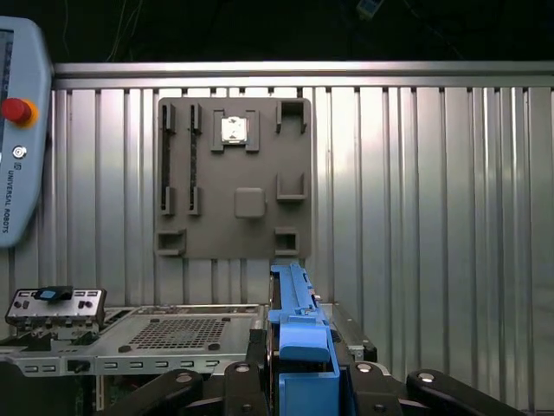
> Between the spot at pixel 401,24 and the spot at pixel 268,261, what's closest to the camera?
Measured from the camera, the closer of the spot at pixel 401,24 and the spot at pixel 268,261 is the spot at pixel 268,261.
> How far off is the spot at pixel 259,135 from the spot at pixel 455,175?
The real-world distance between the spot at pixel 455,175 and the spot at pixel 259,135 is approximately 28.0 centimetres.
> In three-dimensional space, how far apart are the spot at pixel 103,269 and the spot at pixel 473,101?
As the crow flies, the spot at pixel 103,269 to the spot at pixel 473,101 is 56.8 centimetres.
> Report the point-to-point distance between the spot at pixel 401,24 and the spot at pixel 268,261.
A straight line from the spot at pixel 401,24 to the spot at pixel 268,261 would be 126.2 centimetres long.
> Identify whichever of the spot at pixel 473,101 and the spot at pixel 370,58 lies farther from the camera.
Of the spot at pixel 473,101 and the spot at pixel 370,58, the more remote from the camera is the spot at pixel 370,58.
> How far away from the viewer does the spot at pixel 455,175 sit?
Looking through the camera, the spot at pixel 455,175 is about 47.7 centimetres away.
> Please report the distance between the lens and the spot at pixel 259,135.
From the lens, the spot at pixel 259,135 is about 46.1 centimetres away.
